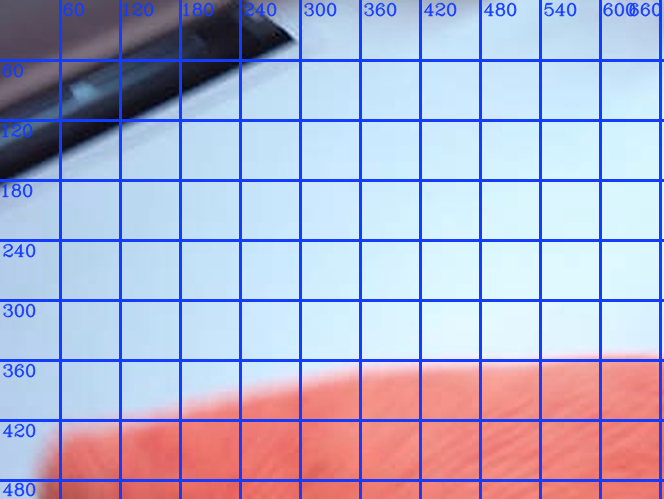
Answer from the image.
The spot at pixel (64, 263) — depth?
42.9 centimetres
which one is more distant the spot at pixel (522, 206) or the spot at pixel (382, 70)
The spot at pixel (382, 70)
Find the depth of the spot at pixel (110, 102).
50.3 centimetres
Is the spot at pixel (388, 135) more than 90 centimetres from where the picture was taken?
No
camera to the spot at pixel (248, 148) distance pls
46.6 centimetres
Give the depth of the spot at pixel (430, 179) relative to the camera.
43.3 centimetres
